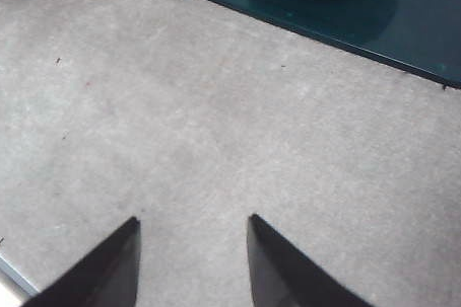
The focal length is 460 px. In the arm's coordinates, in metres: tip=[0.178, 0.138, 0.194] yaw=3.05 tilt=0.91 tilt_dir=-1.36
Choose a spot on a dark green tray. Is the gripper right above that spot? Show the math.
Dark green tray: pixel (423, 11)
Spot straight below the gripper: (299, 302)
Offset right in the image: about 0.103 m
Offset up in the image: about 0.178 m
Image right, in the arm's axes = (cos(yaw), sin(yaw)) = (cos(3.05), sin(3.05)) = (-0.996, 0.091)
Image up, in the arm's axes = (-sin(yaw), cos(yaw)) = (-0.091, -0.996)
Move = offset right * image right + offset up * image up = 0.103 * (-0.996, 0.091) + 0.178 * (-0.091, -0.996) = (-0.119, -0.168) m
Target = tip + move = (0.178, 0.138) + (-0.119, -0.168) = (0.059, -0.030) m
Distance to move = sqrt((-0.119)^2 + (-0.168)^2) = 0.206 m
Lined up (within 0.02 m)? 0.206 >= 0.02, so no
